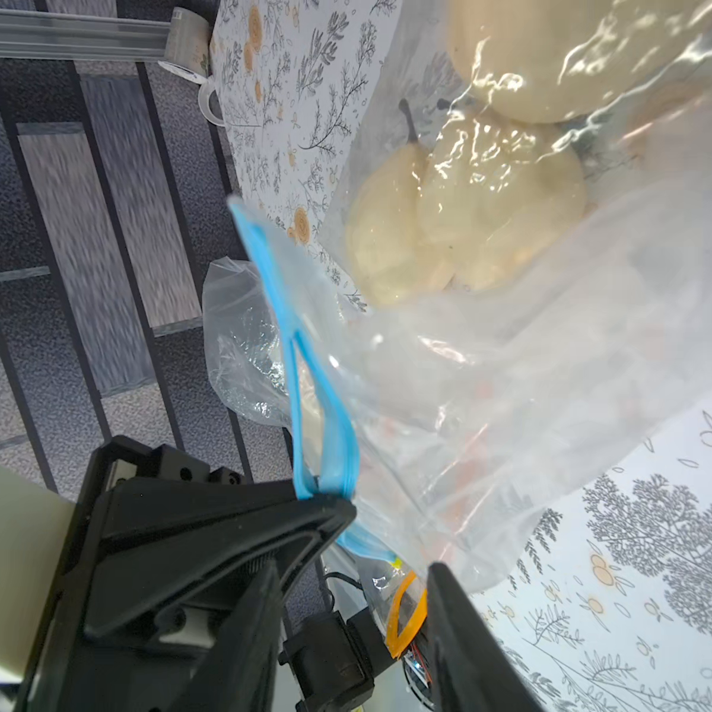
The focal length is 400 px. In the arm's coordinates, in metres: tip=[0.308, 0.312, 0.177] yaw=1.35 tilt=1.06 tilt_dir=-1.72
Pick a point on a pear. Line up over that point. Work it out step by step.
Pear: at (502, 201)
Going straight down, the gripper lands at: (699, 386)
Offset right in the picture ≈ -0.079 m
Offset up in the picture ≈ 0.059 m
Picture right, in the arm's axes = (cos(yaw), sin(yaw)) = (cos(1.35), sin(1.35)) = (0.219, 0.976)
Picture up, in the arm's axes = (-sin(yaw), cos(yaw)) = (-0.976, 0.219)
Move = offset right × picture right + offset up × picture up = -0.079 × (0.219, 0.976) + 0.059 × (-0.976, 0.219) = (-0.075, -0.064) m
Goal = tip + move = (0.308, 0.312) + (-0.075, -0.064) = (0.233, 0.248) m
Length of the move = √((-0.075)² + (-0.064)²) = 0.099 m
Lined up before moving (within 0.02 m)? 0.099 ≥ 0.02, so no
